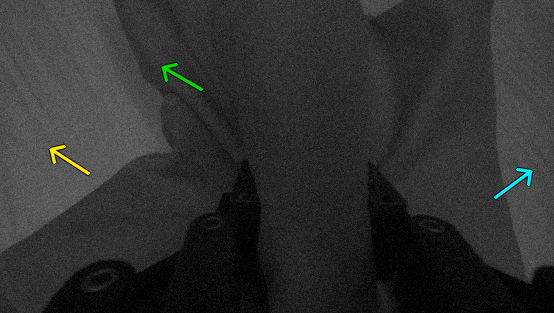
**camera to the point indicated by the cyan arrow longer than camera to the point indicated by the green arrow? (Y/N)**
Y

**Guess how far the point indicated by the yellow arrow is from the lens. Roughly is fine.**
5 inches

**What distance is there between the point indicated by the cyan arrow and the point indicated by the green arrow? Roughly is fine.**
7 inches

